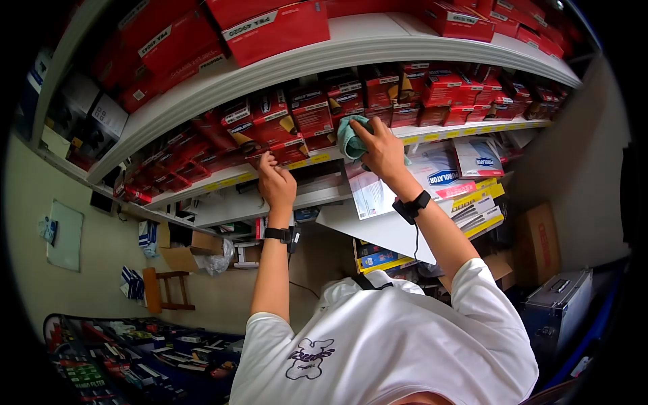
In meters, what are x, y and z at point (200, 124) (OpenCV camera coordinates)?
(-0.253, -0.149, 0.368)

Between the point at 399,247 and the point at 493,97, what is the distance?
0.681 m

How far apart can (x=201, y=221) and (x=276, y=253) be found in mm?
672

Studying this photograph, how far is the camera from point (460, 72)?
356mm

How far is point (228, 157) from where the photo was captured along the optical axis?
0.504 meters

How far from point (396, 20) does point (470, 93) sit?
0.261 metres

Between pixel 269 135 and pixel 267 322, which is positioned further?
pixel 269 135

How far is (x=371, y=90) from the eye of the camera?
0.388m

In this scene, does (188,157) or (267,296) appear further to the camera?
(188,157)

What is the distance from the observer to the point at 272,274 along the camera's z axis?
0.419m

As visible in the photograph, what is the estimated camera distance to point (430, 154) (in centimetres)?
79.8

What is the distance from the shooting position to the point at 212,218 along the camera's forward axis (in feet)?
3.009

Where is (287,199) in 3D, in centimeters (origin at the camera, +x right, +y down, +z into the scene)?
(-7.5, 1.1, 47.3)

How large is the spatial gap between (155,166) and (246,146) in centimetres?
27.6

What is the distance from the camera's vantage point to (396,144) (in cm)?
40.3

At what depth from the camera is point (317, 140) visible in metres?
0.499

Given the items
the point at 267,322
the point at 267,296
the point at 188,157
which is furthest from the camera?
the point at 188,157

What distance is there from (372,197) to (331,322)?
0.504 m

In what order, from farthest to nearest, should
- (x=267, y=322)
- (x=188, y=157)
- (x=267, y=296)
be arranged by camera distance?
(x=188, y=157), (x=267, y=296), (x=267, y=322)

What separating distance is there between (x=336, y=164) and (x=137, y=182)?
0.688 metres

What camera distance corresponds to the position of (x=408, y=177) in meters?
0.406

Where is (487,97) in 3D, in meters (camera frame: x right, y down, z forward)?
(0.451, -0.262, 0.375)
